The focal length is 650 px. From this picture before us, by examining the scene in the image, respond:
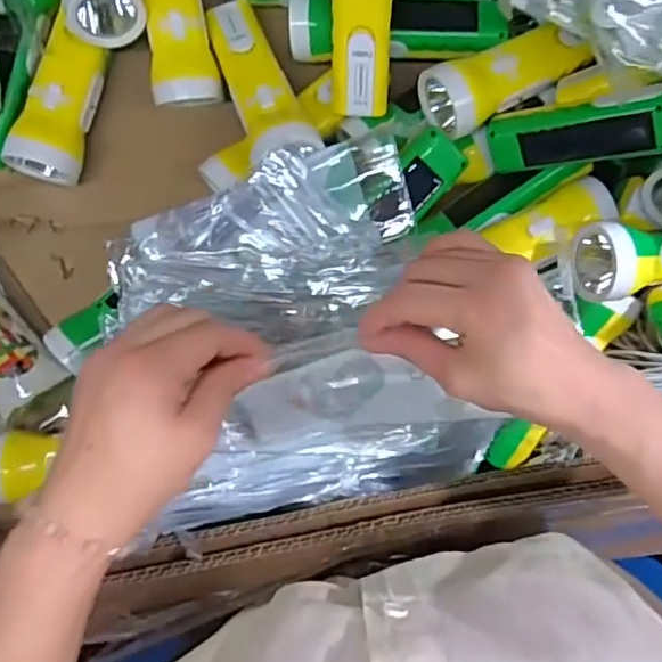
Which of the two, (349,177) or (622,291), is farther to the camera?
(349,177)

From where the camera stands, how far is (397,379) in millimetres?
382

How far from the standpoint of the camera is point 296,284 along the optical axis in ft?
1.476

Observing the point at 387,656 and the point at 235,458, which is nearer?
the point at 387,656

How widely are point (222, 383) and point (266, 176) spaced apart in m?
0.182

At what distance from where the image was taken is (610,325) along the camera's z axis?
0.453 m

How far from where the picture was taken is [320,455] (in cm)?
42.6

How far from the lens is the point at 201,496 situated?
424 millimetres

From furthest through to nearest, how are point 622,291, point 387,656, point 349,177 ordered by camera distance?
point 349,177 → point 622,291 → point 387,656

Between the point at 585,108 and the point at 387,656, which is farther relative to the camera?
the point at 585,108

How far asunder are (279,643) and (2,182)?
1.400 feet

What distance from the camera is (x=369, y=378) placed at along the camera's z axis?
1.256 feet

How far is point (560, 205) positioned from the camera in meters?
0.464

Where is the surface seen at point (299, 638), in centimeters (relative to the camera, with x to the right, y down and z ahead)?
(-1.1, 13.2, 28.9)

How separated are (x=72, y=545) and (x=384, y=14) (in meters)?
0.376

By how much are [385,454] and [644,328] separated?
0.731 feet

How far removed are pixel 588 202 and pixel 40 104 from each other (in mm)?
413

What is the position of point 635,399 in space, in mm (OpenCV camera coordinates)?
(150, 33, 304)

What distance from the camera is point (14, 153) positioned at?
51.5cm

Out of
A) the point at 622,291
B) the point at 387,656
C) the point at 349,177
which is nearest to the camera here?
the point at 387,656

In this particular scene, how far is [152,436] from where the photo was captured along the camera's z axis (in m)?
0.296

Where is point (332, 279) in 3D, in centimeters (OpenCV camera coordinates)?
(0.4, -3.6, 45.2)
